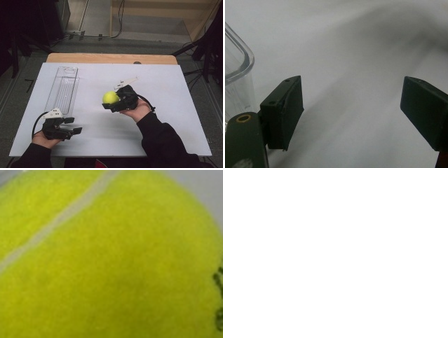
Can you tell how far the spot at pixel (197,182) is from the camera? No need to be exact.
About 264 millimetres from the camera.

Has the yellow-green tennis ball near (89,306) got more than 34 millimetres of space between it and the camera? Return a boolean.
true

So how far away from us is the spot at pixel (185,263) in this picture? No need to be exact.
Roughly 66 millimetres from the viewpoint.

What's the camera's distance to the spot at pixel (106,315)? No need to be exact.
59 millimetres or so.

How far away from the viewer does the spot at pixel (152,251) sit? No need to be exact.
The camera is 63 millimetres from the spot at pixel (152,251).

